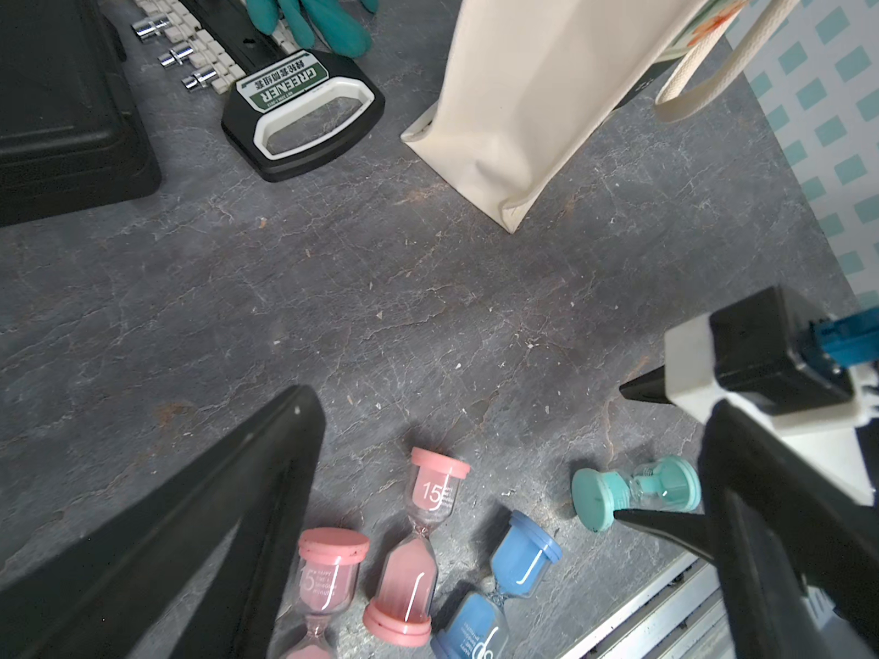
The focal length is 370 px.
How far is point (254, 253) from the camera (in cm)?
29.8
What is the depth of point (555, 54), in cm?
22.3
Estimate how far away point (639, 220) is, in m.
0.42
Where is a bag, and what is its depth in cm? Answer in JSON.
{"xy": [546, 62], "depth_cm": 22.9}
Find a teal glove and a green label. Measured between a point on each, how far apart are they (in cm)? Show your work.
Teal glove: at (345, 35), depth ≈ 31.7 cm
Green label: at (297, 74), depth ≈ 29.7 cm
Offset across the image ≈ 5.4 cm
Depth offset = 31.7 - 29.7 = 2.0 cm
Total distance = √(offset across the image² + depth offset²) = √(5.4² + 2.0²) = 5.8 cm
